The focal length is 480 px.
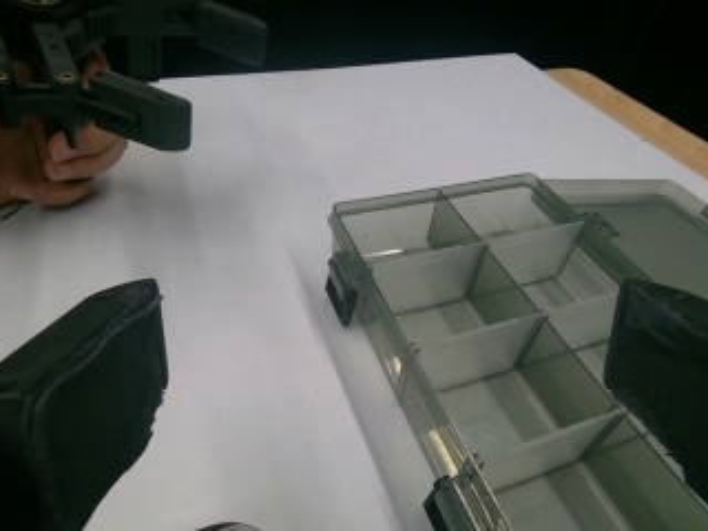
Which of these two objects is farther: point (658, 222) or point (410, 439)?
point (658, 222)

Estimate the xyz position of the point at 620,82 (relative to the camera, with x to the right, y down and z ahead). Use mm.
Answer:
(698, -479, 1266)

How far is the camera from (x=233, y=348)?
0.766ft

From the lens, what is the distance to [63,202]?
28.9cm

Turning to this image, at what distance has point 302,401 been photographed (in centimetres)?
21.6

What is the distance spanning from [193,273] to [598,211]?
257 millimetres

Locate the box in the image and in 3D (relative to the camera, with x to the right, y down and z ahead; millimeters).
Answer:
(496, 332), at (60, 28, 204)

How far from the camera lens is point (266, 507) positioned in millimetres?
183

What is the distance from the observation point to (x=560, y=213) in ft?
0.903

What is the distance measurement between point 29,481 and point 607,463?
0.653 feet

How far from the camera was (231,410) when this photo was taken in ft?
0.689

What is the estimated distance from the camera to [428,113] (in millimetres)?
427

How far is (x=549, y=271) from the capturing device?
27.9 centimetres

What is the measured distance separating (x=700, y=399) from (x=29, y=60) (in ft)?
0.864

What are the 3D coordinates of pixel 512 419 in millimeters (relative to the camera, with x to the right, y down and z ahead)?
(71, 69, 217)

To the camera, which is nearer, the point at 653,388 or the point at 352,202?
the point at 653,388

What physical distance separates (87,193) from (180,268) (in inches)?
3.61

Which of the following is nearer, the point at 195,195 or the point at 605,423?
the point at 605,423
